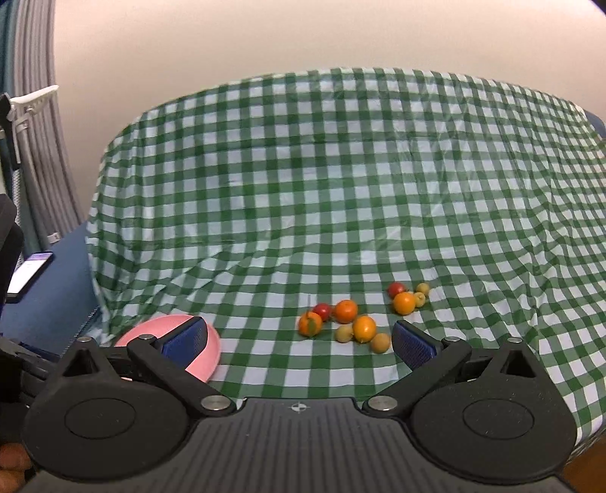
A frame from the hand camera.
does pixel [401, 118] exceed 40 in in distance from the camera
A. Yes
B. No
B
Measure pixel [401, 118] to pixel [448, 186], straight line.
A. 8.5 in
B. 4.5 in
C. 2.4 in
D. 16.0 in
A
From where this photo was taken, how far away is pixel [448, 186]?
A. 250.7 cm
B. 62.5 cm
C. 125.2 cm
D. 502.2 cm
B
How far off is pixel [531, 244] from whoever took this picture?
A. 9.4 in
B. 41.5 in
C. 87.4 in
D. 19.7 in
D
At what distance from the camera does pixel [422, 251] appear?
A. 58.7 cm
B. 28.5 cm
A
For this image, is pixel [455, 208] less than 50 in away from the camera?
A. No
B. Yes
B
